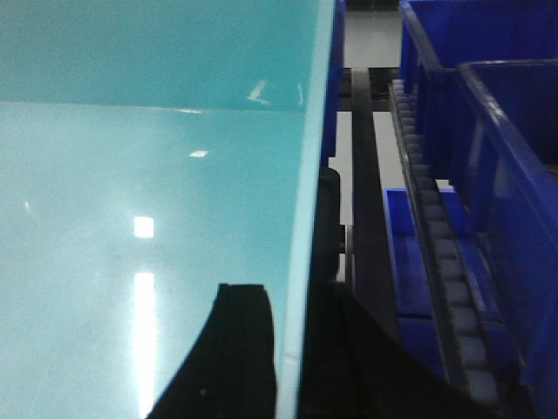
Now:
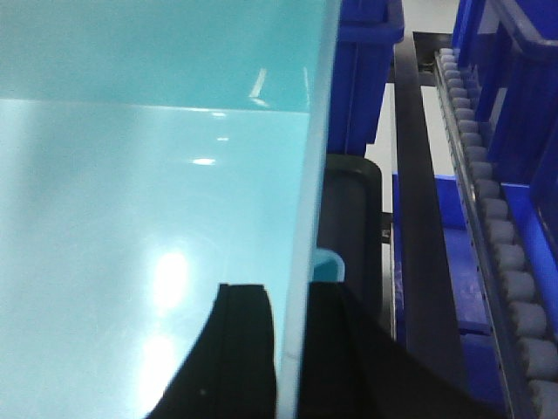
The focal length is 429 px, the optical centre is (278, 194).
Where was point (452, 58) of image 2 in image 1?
[402, 86]
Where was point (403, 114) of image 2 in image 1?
[357, 134]
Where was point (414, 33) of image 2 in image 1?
[369, 68]
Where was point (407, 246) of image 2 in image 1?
[358, 230]
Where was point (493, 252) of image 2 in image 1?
[428, 232]
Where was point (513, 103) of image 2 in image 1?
[432, 118]
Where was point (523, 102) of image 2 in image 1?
[439, 116]
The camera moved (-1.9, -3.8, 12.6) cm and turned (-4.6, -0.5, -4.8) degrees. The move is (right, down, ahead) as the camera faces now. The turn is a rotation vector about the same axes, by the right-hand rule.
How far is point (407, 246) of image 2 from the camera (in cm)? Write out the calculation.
Same point in image 1: (358, 230)
Lens distortion: small
Corrected for the turn = (358, 230) rotated by (4.6, 0.5, 4.8) degrees = (360, 202)
Disparity in x = 360 - 407 = -47 px
Pixels from centre = 360 - 278 = 82 px
Depth = (focal length × move right - pixels from centre × move ahead) / disparity = (429 × (-1.9) - 82 × 12.6) / (-47) = (-815.1 - 1033.2) / (-47) = -1848.3 / (-47) = 39.3 cm
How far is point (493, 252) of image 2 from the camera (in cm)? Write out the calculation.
Same point in image 1: (428, 232)
Lens distortion: small
Corrected for the turn = (428, 232) rotated by (4.6, 0.5, 4.8) degrees = (429, 210)
Disparity in x = 429 - 493 = -64 px
Pixels from centre = 429 - 278 = 151 px
Depth = (focal length × move right - pixels from centre × move ahead) / disparity = (429 × (-1.9) - 151 × 12.6) / (-64) = (-815.1 - 1902.6) / (-64) = -2717.7 / (-64) = 42.5 cm
